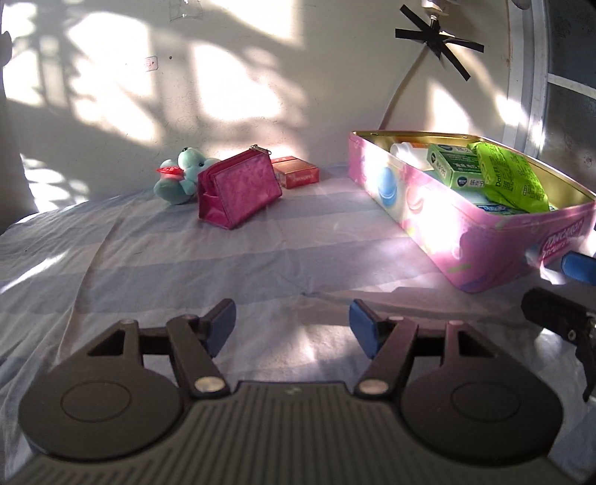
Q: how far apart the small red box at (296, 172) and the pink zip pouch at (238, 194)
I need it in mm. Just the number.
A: 121
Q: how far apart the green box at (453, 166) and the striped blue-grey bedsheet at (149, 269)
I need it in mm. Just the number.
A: 343
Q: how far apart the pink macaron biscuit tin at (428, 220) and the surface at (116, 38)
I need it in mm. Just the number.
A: 512
